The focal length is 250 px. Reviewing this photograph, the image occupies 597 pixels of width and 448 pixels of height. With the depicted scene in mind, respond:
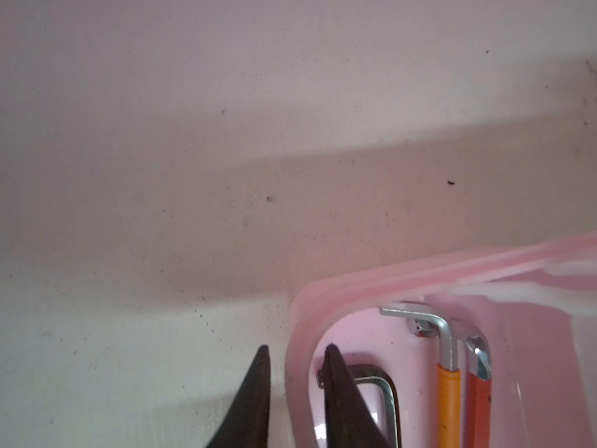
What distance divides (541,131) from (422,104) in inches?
3.63

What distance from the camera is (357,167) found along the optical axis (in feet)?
0.518

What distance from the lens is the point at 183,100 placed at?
0.145 meters

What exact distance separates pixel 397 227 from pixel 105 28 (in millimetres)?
206

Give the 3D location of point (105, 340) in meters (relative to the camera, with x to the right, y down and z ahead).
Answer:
(-0.103, 0.058, 0.132)

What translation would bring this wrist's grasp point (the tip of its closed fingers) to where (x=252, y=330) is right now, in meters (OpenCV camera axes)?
(-0.024, 0.008, 0.049)

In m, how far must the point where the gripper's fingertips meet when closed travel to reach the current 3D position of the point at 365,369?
0.072

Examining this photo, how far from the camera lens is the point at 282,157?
151 millimetres

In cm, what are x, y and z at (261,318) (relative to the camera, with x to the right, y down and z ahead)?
(-2.2, 5.1, 14.5)

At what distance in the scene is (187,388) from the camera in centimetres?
13.7

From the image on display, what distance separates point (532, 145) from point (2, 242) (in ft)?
1.076

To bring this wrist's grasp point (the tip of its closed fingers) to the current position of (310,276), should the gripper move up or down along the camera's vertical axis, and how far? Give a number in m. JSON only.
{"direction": "up", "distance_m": 0.020}

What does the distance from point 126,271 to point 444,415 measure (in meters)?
0.192

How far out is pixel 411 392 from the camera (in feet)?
0.504

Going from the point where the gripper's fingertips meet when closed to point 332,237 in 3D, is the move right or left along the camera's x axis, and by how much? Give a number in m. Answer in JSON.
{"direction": "right", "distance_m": 0.023}

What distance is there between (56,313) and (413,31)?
0.874 feet

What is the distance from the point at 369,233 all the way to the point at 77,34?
20.1 centimetres

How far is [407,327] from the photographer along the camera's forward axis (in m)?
0.155

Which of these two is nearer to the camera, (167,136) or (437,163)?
(167,136)

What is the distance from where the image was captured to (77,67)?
0.137m

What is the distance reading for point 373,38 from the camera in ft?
0.542

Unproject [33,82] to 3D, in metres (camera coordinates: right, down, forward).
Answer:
(-0.146, -0.073, 0.133)

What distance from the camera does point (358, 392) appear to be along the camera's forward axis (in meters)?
0.071

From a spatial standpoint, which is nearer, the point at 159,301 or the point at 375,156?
the point at 159,301

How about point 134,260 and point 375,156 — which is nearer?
point 134,260
